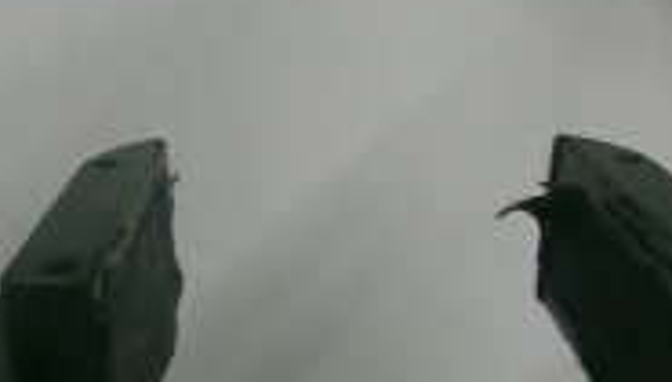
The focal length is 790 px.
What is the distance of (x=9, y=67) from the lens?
18.5 cm

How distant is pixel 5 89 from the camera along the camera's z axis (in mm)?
183

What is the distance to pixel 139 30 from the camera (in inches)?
7.67

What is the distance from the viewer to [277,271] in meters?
0.18

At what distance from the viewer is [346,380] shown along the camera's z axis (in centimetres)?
17.6

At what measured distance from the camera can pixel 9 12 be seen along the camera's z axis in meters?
0.19

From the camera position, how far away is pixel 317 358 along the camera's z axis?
0.18 metres
